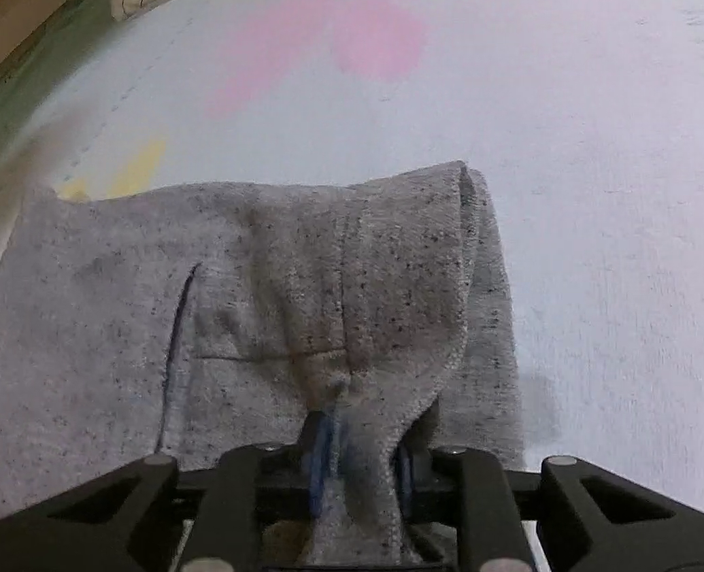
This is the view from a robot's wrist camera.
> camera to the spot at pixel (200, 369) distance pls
Around 6.4 in.
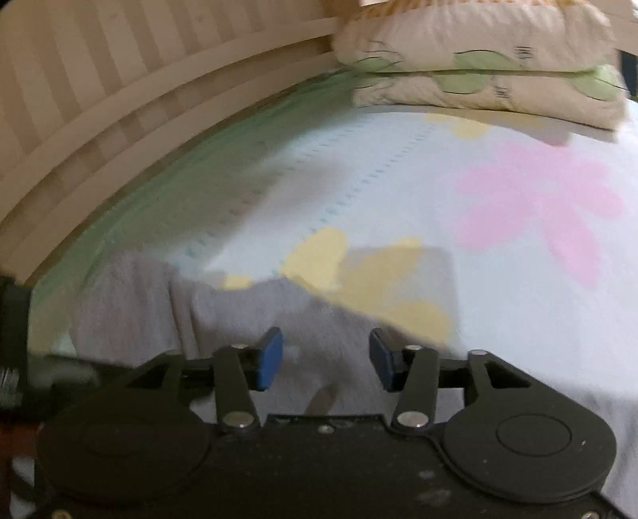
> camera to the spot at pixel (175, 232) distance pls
Around 17.9 in.
